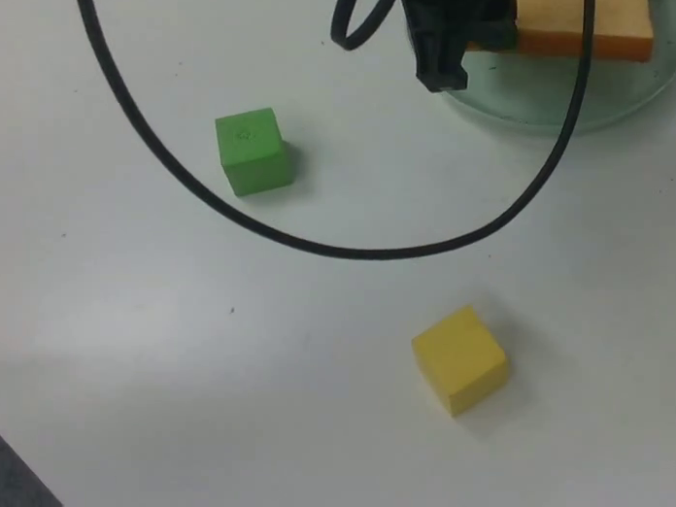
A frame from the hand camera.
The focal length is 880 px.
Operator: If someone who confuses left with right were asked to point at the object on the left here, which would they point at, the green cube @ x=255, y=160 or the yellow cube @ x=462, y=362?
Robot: the yellow cube
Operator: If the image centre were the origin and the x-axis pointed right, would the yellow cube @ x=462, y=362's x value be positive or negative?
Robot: positive
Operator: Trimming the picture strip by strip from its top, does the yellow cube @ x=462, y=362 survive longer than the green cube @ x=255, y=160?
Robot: yes
